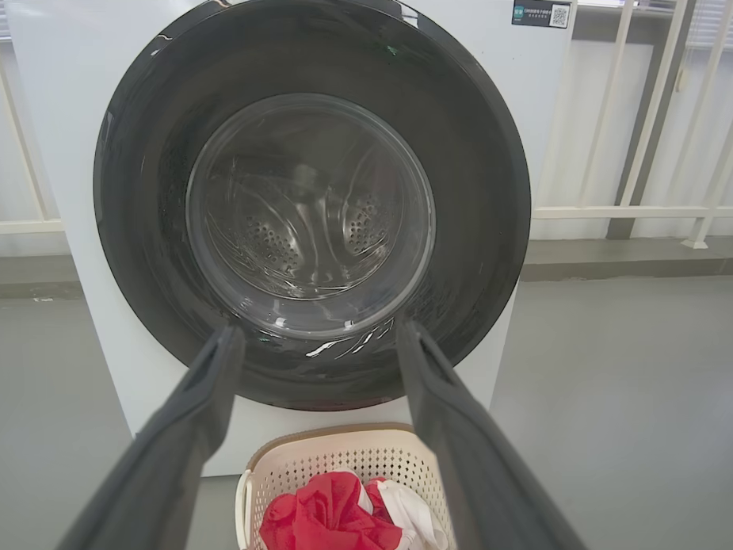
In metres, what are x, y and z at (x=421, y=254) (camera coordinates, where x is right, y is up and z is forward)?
(0.069, 0.025, 0.492)

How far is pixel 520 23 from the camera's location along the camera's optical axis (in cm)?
41.3

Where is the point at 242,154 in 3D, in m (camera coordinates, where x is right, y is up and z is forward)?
(-0.148, 0.144, 0.450)

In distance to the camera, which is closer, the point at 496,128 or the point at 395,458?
the point at 496,128

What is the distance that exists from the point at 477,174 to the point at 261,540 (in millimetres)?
512

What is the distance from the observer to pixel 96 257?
1.472 ft

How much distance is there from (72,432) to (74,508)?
0.730 ft

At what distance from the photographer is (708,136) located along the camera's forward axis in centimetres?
148.6

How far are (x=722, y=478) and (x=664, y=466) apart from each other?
88 millimetres

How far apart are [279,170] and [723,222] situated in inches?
77.21

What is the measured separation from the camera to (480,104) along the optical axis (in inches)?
14.90

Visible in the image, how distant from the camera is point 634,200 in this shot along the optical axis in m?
1.555

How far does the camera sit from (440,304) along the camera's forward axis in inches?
19.67

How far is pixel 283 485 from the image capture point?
23.22 inches

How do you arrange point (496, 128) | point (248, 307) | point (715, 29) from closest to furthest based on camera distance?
point (496, 128), point (248, 307), point (715, 29)

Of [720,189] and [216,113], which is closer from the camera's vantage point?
[216,113]

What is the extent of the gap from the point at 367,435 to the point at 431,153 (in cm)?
43.1

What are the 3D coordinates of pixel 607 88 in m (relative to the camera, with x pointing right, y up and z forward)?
(0.831, 0.645, 1.370)

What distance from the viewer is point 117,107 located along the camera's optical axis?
14.31 inches

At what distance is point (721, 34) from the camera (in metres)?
1.315

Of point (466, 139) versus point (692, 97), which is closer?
point (466, 139)

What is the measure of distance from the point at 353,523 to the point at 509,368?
59.9 cm

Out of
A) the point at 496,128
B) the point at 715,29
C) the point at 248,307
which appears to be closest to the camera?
the point at 496,128
